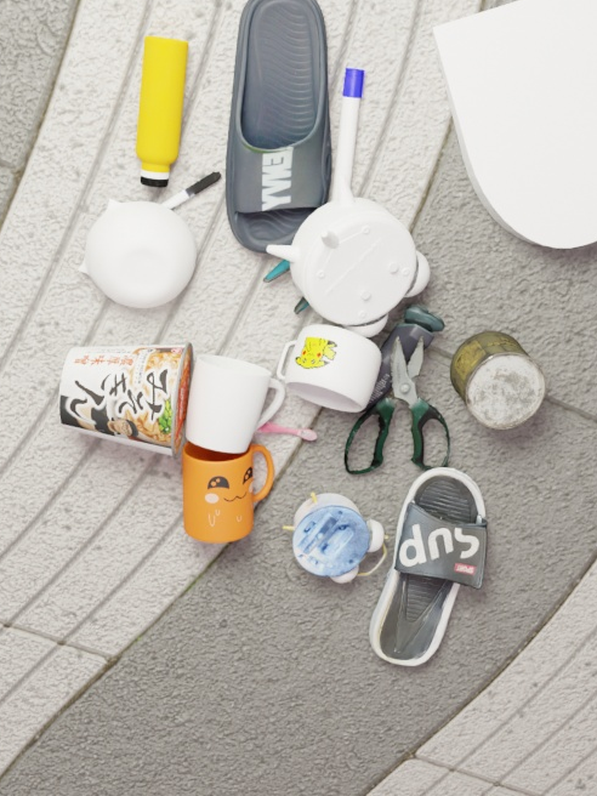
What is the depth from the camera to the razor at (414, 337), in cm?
122.3
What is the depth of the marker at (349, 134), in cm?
115.0
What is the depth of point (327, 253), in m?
1.18
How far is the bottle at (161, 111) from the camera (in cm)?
110.6
